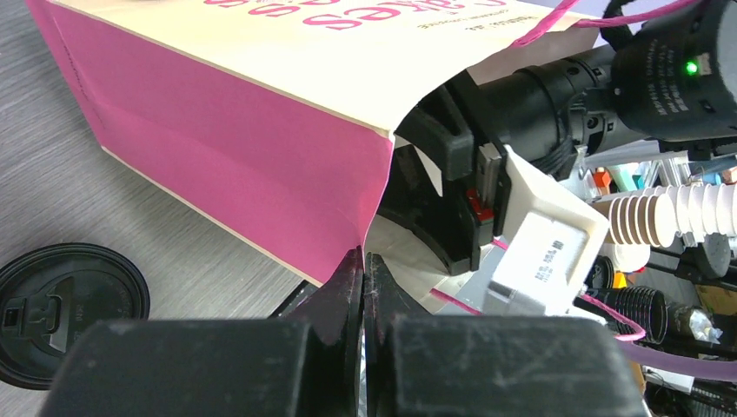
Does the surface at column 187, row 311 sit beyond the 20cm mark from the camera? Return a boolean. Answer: True
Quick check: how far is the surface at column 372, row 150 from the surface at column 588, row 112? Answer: Roughly 13.8cm
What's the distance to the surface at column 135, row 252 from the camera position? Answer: Roughly 30.8cm
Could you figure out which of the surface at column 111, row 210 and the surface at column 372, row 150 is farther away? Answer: The surface at column 111, row 210
